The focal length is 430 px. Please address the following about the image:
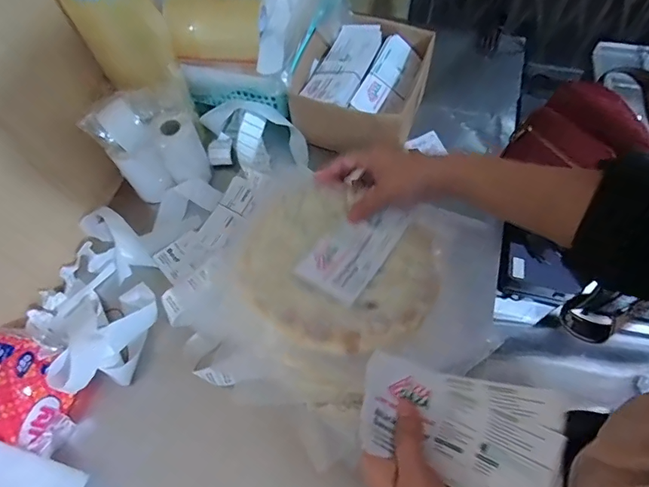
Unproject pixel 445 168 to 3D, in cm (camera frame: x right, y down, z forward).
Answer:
(11.9, -7.4, 42.0)

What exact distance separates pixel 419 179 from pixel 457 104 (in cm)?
54.3

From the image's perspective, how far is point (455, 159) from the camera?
41.0cm

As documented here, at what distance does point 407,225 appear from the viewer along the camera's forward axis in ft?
1.459

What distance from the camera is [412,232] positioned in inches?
17.43

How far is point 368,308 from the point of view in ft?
1.269

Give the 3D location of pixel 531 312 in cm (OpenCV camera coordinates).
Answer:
(34.9, 11.7, 72.1)

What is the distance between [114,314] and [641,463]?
23.30 inches

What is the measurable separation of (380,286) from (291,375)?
171mm

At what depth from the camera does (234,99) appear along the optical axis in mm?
689

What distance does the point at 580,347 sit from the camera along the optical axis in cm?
75.1

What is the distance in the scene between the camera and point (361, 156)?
1.483 ft

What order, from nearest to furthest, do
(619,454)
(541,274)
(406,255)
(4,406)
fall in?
1. (619,454)
2. (406,255)
3. (4,406)
4. (541,274)

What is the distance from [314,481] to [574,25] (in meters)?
1.213

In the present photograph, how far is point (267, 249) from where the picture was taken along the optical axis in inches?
16.49

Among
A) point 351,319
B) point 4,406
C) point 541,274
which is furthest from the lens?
point 541,274

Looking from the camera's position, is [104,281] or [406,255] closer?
[406,255]

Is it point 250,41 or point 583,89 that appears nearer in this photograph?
point 583,89

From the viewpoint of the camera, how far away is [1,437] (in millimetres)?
478

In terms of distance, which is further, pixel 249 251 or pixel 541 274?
pixel 541 274

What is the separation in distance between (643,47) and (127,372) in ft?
3.020

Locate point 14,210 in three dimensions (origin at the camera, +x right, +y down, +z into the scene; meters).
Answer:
(-0.370, -0.039, 0.511)

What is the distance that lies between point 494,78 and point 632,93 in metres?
0.229
